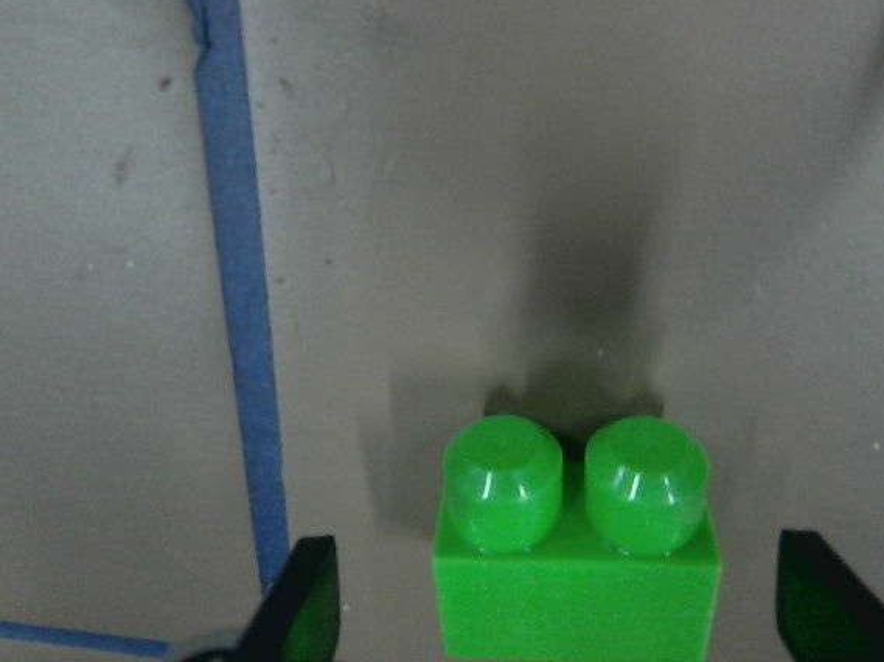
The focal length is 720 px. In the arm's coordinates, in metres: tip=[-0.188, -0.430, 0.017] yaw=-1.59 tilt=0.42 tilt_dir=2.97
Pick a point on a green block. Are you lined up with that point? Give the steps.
Green block: pixel (567, 599)
Spot straight below the gripper: (555, 554)
Offset right in the picture: about 0.003 m
Offset up in the picture: about -0.010 m
Picture right, in the arm's axes = (cos(yaw), sin(yaw)) = (cos(-1.59), sin(-1.59)) = (-0.019, -1.000)
Picture up, in the arm's axes = (-sin(yaw), cos(yaw)) = (1.000, -0.019)
Move = offset right * picture right + offset up * picture up = 0.003 * (-0.019, -1.000) + (-0.010) * (1.000, -0.019) = (-0.010, -0.003) m
Goal = tip + move = (-0.188, -0.430) + (-0.010, -0.003) = (-0.198, -0.433) m
Length of the move = sqrt((-0.010)^2 + (-0.003)^2) = 0.010 m
Lined up (within 0.02 m)? 0.010 < 0.02, so yes
